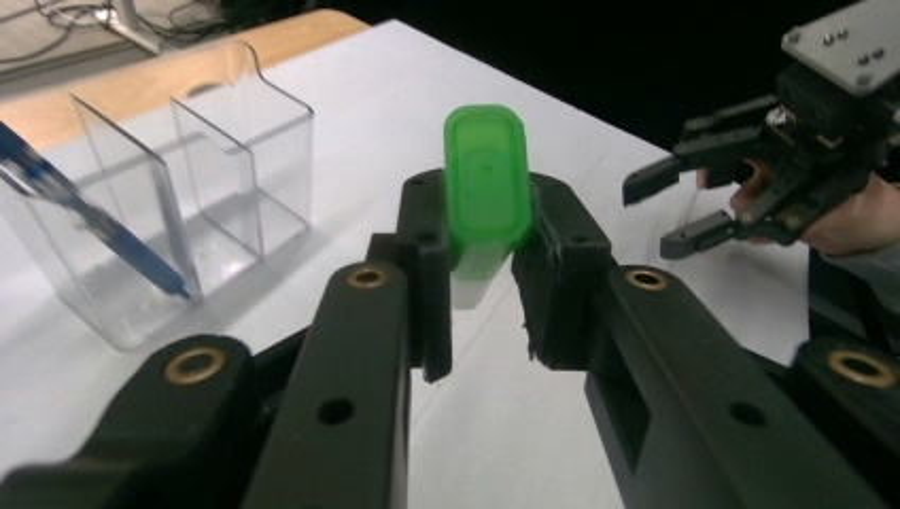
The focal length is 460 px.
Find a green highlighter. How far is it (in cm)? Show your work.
Pixel: (485, 158)
Edges: (449, 208), (531, 202)
Apparent size = sqrt((531 - 449)^2 + (208 - 202)^2) = 82 px
Real size ≈ 1.7 cm
Distance = focal length * real size / apparent size = 460 * 1.7 / 82 = 9.5 cm
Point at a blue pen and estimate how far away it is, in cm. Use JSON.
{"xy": [24, 160], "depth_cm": 17.6}
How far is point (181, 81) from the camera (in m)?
0.233
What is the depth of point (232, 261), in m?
0.252
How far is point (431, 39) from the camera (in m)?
0.544
